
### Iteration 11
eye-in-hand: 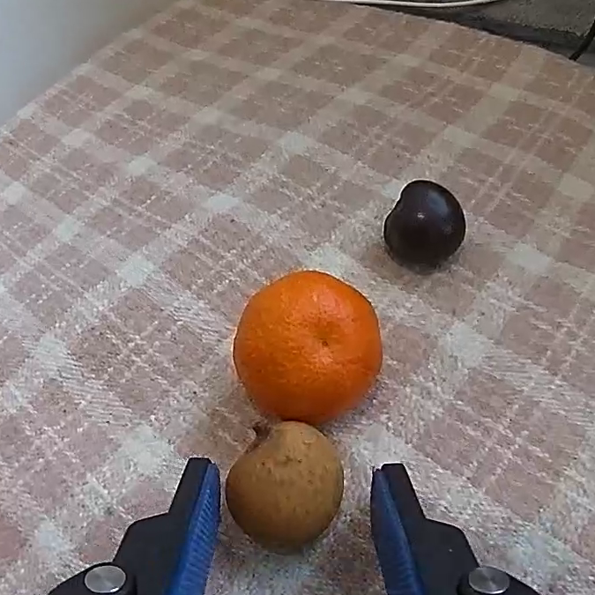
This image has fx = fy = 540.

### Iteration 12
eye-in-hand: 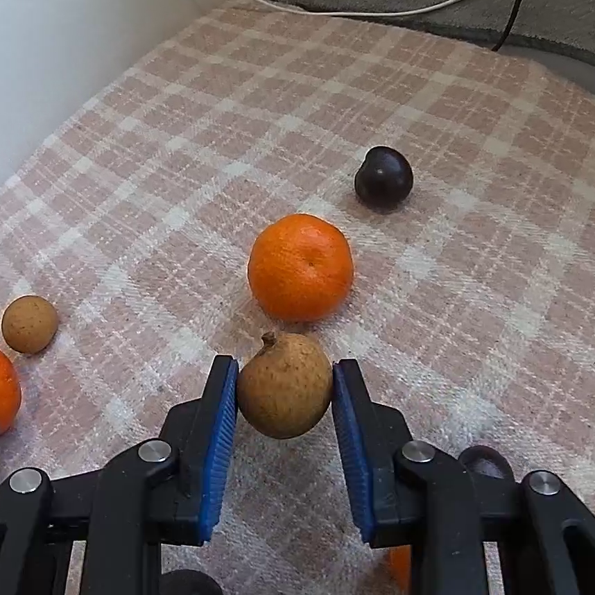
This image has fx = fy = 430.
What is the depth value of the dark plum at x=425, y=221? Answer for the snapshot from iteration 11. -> about 15.2 cm
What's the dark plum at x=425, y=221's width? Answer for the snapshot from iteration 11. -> about 2.3 cm
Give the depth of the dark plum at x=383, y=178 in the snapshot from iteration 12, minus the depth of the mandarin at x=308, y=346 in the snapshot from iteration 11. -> 4.3 cm
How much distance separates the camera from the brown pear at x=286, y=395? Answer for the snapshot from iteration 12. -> about 10.8 cm
